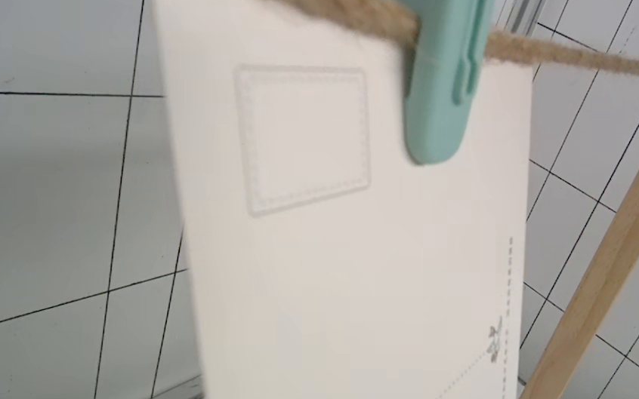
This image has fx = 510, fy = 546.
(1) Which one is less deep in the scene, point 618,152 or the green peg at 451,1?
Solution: green peg at 451,1
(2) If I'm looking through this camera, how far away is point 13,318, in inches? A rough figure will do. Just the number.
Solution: 16
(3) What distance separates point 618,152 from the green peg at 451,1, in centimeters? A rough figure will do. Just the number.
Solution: 64
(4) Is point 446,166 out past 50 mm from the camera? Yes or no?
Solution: Yes.
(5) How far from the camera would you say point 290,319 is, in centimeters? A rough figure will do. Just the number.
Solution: 7
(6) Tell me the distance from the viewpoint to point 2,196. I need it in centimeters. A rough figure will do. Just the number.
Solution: 37
